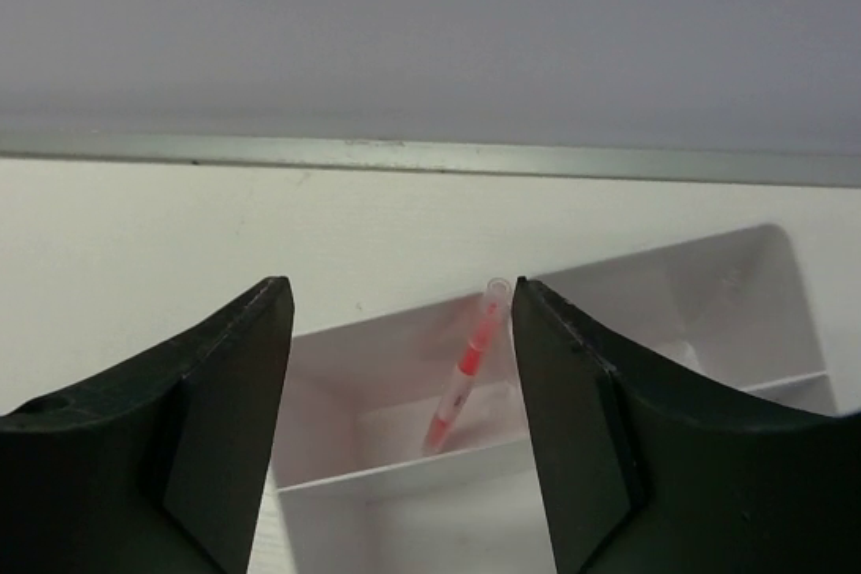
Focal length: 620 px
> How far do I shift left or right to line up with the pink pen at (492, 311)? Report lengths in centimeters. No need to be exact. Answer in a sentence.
Measured sideways from the fingers, the position of the pink pen at (492, 311) is 3 cm to the right.
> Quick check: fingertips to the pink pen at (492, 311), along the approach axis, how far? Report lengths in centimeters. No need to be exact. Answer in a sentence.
Along the tool axis, the pink pen at (492, 311) sits beyond the tool tip by 3 cm.
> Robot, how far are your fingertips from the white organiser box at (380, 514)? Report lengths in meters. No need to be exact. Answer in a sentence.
The white organiser box at (380, 514) is located 0.19 m from the end effector's fingertips.
